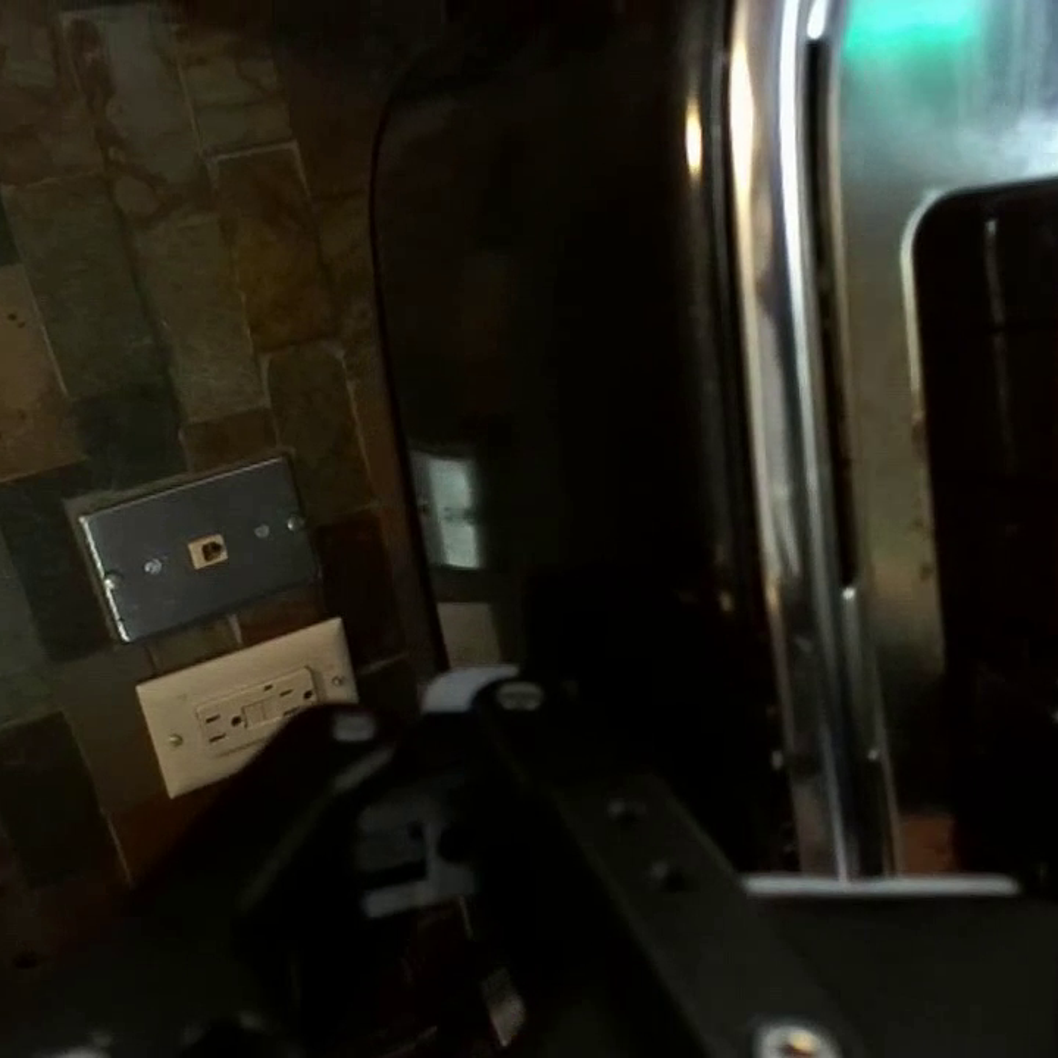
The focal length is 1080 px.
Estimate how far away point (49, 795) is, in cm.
59.1
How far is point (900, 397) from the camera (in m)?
0.130
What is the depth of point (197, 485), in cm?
58.2
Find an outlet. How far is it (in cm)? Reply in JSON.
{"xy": [246, 707], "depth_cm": 62.6}
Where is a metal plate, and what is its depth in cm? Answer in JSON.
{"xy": [197, 550], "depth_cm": 59.0}
